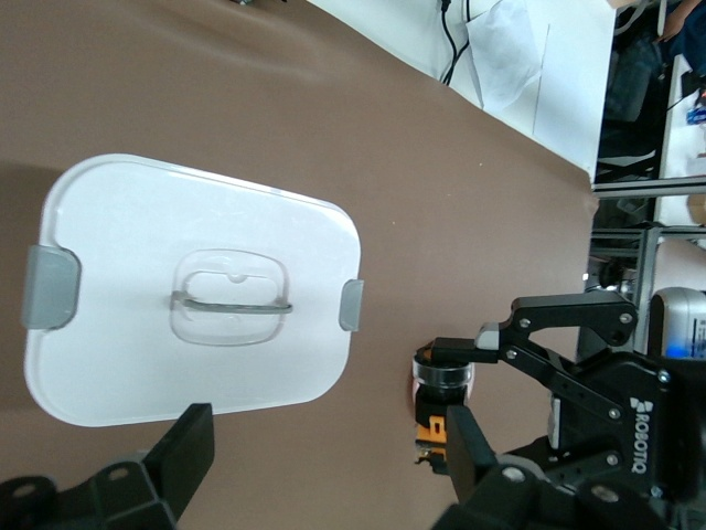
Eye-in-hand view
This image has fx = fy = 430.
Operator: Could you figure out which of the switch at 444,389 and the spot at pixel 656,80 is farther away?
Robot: The spot at pixel 656,80 is further.
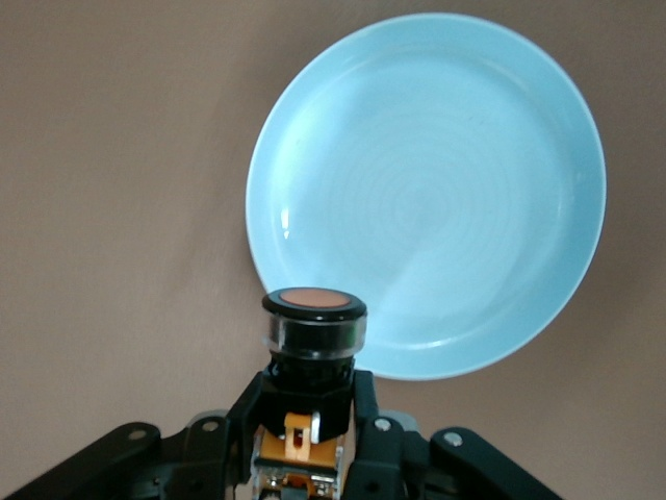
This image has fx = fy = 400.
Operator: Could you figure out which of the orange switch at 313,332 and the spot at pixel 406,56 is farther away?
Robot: The spot at pixel 406,56 is further.
